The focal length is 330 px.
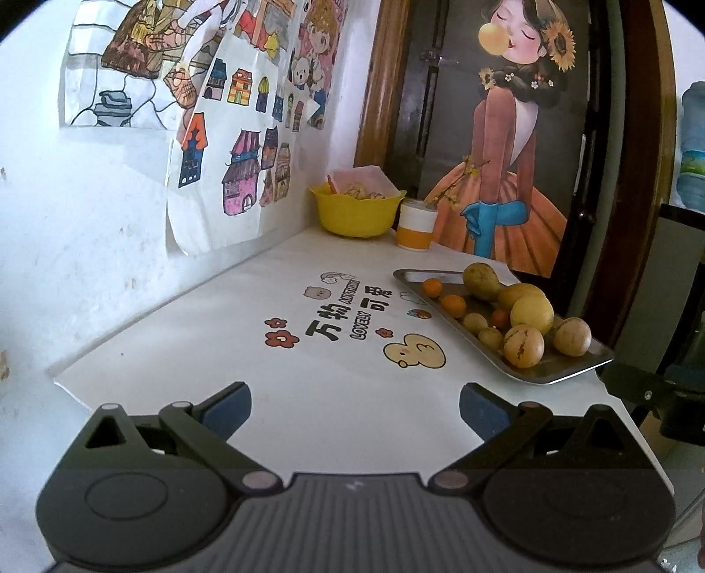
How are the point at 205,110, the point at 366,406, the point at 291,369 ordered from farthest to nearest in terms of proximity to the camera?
the point at 205,110 → the point at 291,369 → the point at 366,406

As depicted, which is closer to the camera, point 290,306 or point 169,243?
point 169,243

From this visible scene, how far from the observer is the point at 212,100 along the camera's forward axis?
0.900 feet

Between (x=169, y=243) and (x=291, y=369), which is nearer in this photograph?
(x=291, y=369)

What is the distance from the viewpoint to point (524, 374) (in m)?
0.280

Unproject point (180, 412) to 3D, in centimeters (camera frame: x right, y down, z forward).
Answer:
(-5.2, 3.2, 8.3)

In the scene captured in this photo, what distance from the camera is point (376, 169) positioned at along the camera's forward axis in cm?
72.0

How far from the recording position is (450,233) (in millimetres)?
1050

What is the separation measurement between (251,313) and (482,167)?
0.943 metres

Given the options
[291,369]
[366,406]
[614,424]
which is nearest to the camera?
[614,424]

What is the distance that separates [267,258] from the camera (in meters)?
0.489

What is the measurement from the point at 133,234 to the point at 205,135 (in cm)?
13.6

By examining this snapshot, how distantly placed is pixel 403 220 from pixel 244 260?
36.1 centimetres

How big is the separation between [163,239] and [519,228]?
1096 millimetres

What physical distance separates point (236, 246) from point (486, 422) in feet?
1.352

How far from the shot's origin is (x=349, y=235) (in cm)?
68.0

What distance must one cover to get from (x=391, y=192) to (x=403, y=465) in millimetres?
633

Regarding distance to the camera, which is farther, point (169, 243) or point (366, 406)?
point (169, 243)

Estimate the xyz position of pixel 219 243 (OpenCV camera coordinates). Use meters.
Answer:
(-0.159, -0.072, 0.358)

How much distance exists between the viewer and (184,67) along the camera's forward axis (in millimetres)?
216

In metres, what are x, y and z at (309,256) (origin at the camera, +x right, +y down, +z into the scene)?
(-0.075, -0.079, 0.533)

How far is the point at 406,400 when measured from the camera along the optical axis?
23.5cm

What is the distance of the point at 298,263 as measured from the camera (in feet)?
1.615
